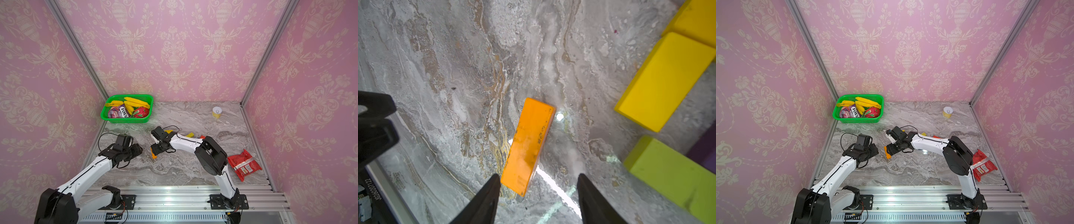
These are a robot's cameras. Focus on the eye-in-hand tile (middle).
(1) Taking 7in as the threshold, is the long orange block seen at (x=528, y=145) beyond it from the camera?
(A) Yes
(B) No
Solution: B
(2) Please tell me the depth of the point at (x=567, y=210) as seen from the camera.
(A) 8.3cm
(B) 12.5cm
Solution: B
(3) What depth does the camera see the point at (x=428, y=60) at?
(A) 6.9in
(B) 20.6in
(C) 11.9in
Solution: A
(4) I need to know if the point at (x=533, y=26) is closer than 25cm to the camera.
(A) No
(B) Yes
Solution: B
